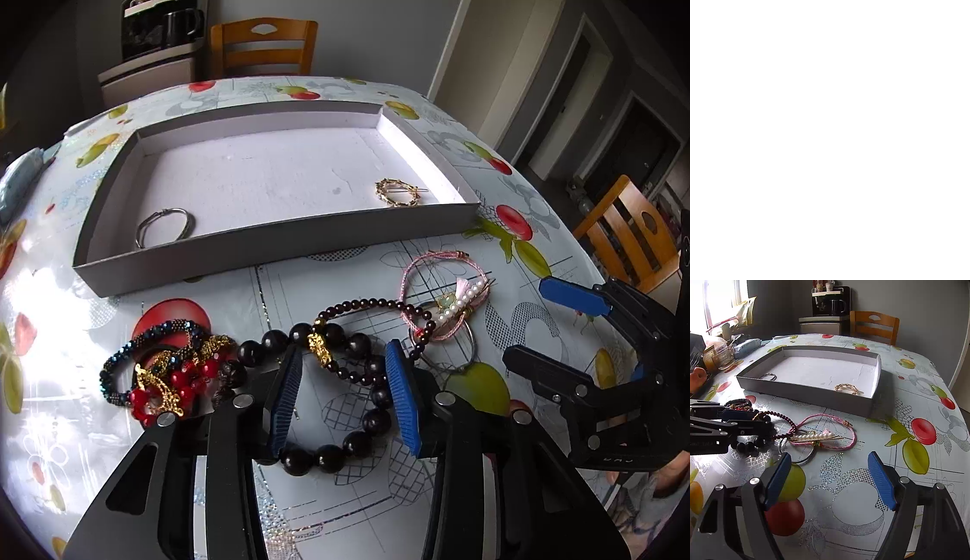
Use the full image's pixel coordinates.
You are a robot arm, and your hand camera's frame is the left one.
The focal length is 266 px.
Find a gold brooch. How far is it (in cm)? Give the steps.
Location: (397, 192)
Opposite edges: (375, 186), (420, 201)
Apparent span = √((420 − 375)² + (201 − 186)²) = 47 px
True span ≈ 4.1 cm
Depth = focal length × true span ÷ apparent span = 266 × 4.1 ÷ 47 = 23.2 cm
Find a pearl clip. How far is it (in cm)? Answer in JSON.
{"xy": [461, 301], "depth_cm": 15.9}
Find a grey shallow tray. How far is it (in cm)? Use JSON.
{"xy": [276, 254], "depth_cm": 15.9}
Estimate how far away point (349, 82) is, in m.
0.44
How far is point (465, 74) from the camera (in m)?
1.32
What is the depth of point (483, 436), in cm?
6.2
